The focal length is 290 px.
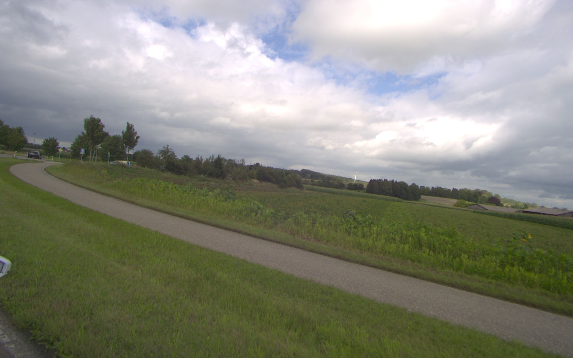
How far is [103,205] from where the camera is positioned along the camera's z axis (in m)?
11.2

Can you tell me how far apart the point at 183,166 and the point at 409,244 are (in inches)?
2312

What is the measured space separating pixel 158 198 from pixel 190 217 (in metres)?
4.34

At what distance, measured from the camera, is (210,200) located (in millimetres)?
14257

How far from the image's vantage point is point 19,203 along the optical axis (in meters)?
8.81

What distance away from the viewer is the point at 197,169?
6591 cm

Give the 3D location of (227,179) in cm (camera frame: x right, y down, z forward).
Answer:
(-1613, -203, 7856)

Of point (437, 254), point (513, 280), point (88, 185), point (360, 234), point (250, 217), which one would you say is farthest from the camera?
point (88, 185)

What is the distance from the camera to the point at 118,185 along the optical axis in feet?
58.5

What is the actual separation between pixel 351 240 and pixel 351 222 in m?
2.57

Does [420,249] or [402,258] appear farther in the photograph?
[420,249]

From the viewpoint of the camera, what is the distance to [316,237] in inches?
384

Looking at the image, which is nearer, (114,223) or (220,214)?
(114,223)

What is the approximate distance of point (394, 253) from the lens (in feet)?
26.8

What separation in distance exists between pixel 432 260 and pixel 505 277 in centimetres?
153

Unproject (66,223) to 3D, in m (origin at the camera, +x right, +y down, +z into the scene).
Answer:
(-5.28, 0.82, 7.03)

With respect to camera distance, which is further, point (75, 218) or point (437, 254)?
point (437, 254)

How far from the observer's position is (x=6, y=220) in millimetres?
6296

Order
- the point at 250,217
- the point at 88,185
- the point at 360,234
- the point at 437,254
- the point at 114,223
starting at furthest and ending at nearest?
the point at 88,185, the point at 250,217, the point at 360,234, the point at 437,254, the point at 114,223

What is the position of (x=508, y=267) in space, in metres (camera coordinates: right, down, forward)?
(5.79, 2.02, 7.71)

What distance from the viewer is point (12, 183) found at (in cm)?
1301

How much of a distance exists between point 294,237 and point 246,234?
1468 mm

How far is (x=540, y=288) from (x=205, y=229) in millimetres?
8475
